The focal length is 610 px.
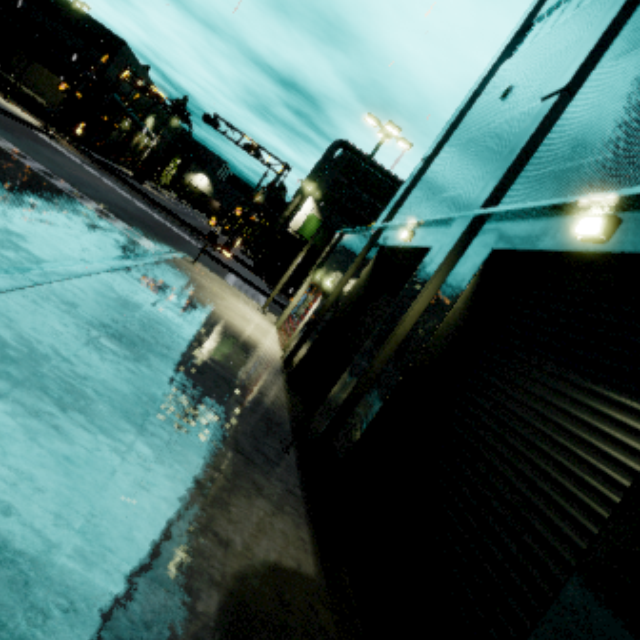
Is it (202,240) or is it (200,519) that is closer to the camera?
(200,519)

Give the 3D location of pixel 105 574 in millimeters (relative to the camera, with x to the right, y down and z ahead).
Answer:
(-1505, 1746, 4400)

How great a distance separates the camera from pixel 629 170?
21.6 feet

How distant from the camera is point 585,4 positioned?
1285 centimetres

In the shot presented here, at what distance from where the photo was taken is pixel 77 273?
37.3ft

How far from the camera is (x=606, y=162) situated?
23.6 feet

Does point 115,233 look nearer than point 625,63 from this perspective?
No

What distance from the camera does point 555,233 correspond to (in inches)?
287

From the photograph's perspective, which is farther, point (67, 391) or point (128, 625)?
point (67, 391)

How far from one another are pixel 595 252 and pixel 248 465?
5.01 metres

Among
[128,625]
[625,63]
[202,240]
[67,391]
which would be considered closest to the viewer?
[128,625]

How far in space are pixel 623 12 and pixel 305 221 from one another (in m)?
51.1

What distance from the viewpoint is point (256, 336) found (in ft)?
64.3

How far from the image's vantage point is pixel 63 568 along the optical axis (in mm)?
4159

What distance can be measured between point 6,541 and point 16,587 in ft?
1.24

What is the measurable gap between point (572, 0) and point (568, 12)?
711 mm

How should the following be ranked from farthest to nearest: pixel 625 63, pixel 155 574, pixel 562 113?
pixel 562 113 > pixel 625 63 > pixel 155 574

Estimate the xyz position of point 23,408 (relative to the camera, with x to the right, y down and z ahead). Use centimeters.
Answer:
(-274, 79, 564)

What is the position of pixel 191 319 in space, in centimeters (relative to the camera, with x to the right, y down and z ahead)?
(-319, -9, 1497)

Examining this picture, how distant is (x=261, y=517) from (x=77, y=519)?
275 cm

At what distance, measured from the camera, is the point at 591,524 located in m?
4.68

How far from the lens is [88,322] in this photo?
9216 mm

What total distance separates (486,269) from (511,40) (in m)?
11.8
